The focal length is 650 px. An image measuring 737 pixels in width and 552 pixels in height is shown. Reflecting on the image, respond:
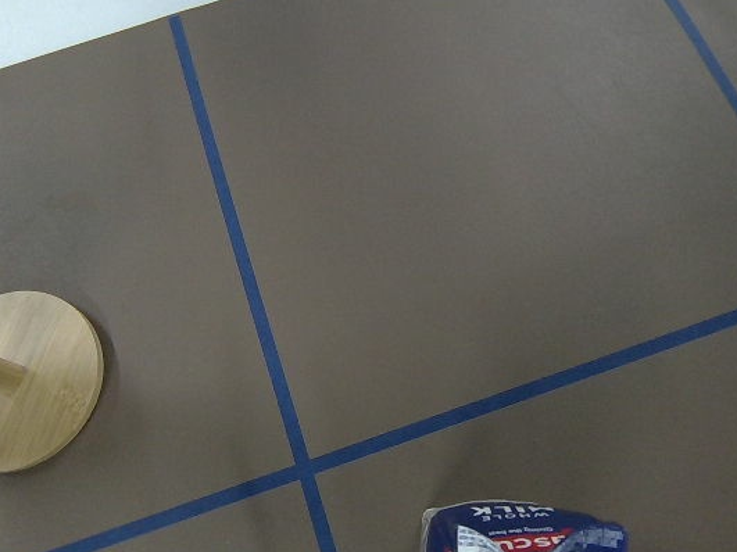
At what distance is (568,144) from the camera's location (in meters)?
0.50

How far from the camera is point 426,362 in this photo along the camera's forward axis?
0.45m

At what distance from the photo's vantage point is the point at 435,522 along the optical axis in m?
0.30

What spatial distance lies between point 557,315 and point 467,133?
160 millimetres

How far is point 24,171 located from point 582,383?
46.0cm

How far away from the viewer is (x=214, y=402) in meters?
0.45

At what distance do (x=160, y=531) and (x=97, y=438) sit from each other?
0.08 metres

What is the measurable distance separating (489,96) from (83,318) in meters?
0.35

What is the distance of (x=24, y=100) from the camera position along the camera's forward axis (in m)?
0.54

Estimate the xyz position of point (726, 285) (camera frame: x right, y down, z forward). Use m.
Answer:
(0.255, 0.006, 0.459)

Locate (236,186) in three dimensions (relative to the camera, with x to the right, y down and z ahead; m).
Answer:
(-0.103, -0.070, 0.506)

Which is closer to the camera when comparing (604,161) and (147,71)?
(604,161)

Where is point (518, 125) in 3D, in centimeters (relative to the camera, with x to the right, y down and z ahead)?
(11.8, -11.9, 51.0)

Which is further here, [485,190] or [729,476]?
[485,190]

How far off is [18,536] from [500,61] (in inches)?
19.67

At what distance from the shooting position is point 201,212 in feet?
1.64

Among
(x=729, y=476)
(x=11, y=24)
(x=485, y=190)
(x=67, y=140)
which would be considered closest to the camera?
(x=729, y=476)

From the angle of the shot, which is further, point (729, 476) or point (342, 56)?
point (342, 56)

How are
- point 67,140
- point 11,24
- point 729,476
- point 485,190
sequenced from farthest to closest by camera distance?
1. point 11,24
2. point 67,140
3. point 485,190
4. point 729,476

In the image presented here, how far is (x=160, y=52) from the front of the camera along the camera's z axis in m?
0.55

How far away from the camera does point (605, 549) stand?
223 mm

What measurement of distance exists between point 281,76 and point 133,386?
0.27 meters

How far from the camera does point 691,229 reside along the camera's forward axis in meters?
0.47
